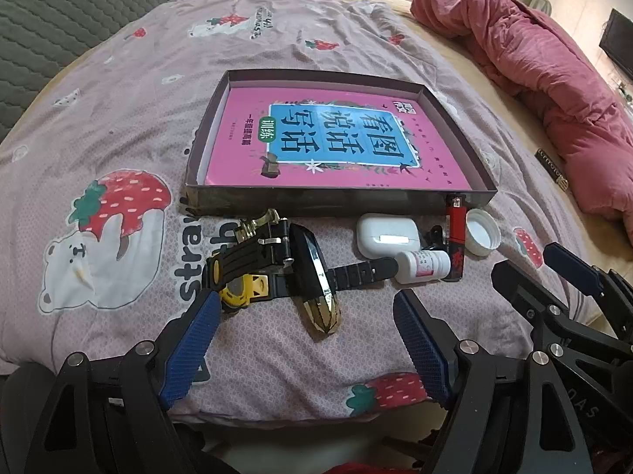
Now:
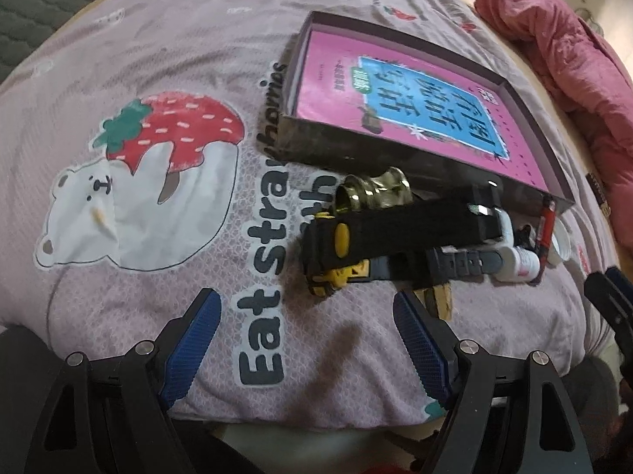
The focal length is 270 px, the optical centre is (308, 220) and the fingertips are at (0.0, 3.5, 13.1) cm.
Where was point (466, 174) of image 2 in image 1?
[361, 194]
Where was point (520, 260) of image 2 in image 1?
[416, 262]
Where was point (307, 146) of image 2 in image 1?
[211, 203]
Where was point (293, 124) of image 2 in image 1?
[194, 191]
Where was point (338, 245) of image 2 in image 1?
[214, 276]
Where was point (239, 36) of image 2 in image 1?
[168, 109]
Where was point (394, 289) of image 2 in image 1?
[291, 303]
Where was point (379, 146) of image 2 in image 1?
[272, 190]
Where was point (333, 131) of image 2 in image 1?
[227, 189]
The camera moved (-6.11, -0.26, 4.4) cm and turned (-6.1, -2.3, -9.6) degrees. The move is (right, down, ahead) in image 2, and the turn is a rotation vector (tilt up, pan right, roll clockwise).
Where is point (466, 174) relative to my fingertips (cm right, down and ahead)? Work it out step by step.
Match in image 1: (361, 194)
Lens distortion: too large to triangulate
Depth ≈ 16.1 cm
Right of the camera ≈ 10.9 cm
Down from the camera ≈ -3.2 cm
From the fingertips = (right, down, depth) − fingertips = (10.9, -3.2, 16.1) − (0.0, 3.5, 13.1) = (10.9, -6.7, 3.0) cm
Is that point where the fingertips would close? no
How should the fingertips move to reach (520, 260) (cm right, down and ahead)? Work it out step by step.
Match in image 1: (416, 262)
Lens distortion: too large to triangulate
Depth ≈ 14.2 cm
Right of the camera ≈ 14.6 cm
Down from the camera ≈ 2.7 cm
From the fingertips = (right, down, depth) − fingertips = (14.6, 2.7, 14.2) − (0.0, 3.5, 13.1) = (14.6, -0.8, 1.1) cm
Is that point where the fingertips would close? no
